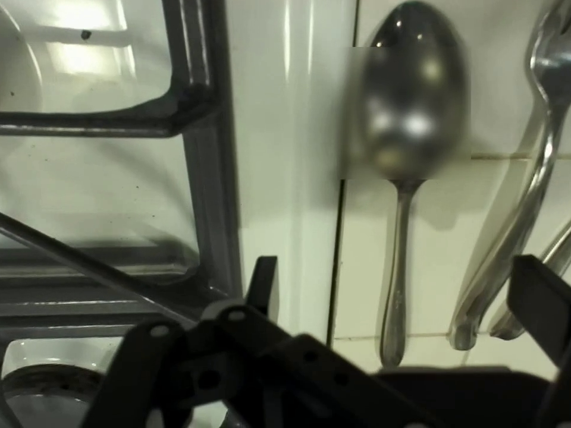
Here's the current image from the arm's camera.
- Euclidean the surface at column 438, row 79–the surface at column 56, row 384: 290 millimeters
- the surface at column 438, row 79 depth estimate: 149 millimeters
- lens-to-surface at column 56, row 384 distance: 289 millimeters
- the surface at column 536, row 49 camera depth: 150 millimeters
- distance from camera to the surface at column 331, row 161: 182 millimeters
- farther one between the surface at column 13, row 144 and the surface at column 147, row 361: The surface at column 13, row 144
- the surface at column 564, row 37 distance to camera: 146 millimeters
